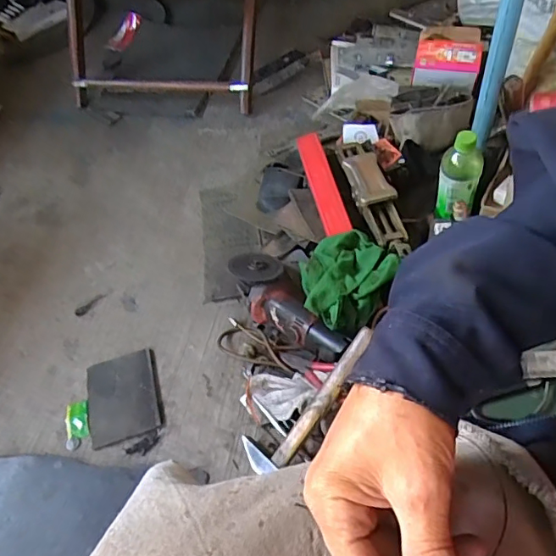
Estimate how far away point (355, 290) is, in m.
0.792
